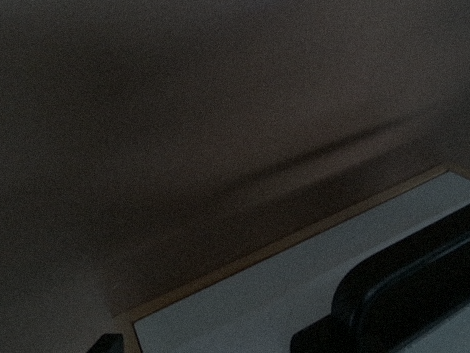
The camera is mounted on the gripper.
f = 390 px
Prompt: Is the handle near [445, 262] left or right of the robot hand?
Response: I'd say right.

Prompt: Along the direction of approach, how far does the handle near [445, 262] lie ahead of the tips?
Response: 17 mm in the pointing direction.

